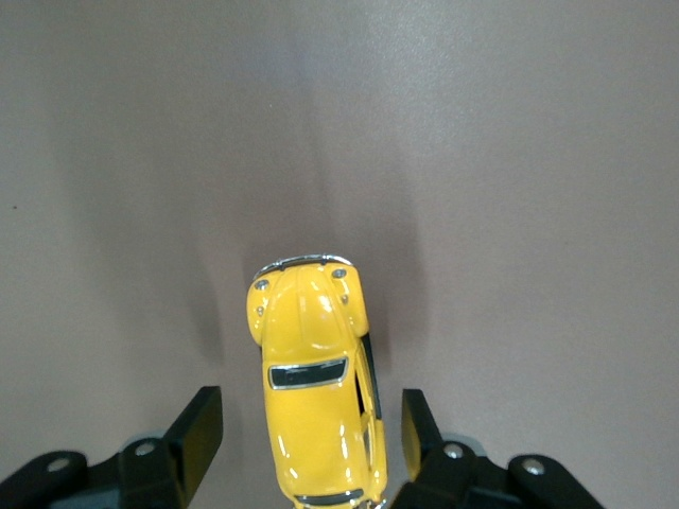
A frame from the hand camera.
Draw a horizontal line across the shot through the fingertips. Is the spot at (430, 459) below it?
yes

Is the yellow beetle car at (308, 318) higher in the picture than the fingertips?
yes

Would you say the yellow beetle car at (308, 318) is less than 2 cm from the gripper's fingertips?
no

